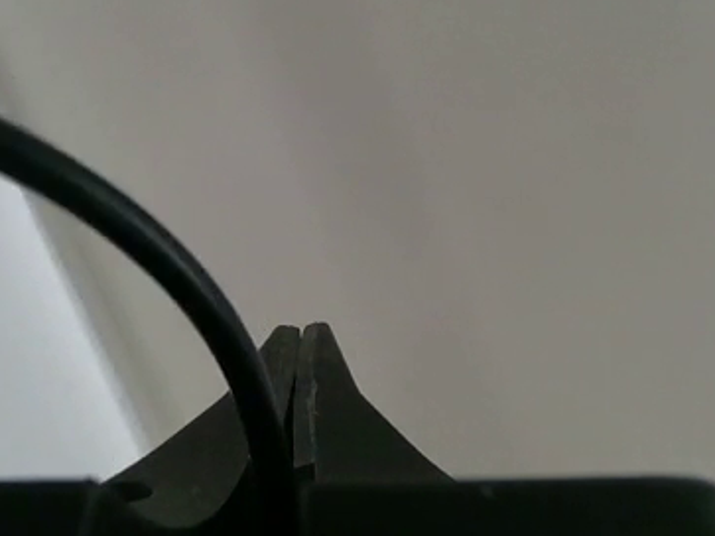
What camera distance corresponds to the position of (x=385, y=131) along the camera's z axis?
491 millimetres

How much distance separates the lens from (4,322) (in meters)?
0.536

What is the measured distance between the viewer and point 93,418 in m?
0.592

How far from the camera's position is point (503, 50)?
17.71 inches

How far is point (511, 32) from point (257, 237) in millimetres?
222

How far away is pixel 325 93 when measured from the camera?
493 millimetres

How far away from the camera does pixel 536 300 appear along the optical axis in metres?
0.505

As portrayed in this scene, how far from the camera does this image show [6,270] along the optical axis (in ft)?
1.793

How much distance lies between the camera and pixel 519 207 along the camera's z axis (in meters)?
0.484

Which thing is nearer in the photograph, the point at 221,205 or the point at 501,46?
the point at 501,46

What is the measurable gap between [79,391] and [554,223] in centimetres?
36.8

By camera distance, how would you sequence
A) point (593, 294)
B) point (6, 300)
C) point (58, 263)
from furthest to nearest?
point (58, 263) → point (6, 300) → point (593, 294)

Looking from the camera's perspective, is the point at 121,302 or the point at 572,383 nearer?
the point at 572,383

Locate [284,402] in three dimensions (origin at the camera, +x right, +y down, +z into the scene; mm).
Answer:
(-9, 17, 101)

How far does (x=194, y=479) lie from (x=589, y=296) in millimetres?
446

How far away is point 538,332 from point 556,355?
0.020 meters

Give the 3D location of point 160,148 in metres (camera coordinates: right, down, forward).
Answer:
(-0.140, -0.085, 0.547)

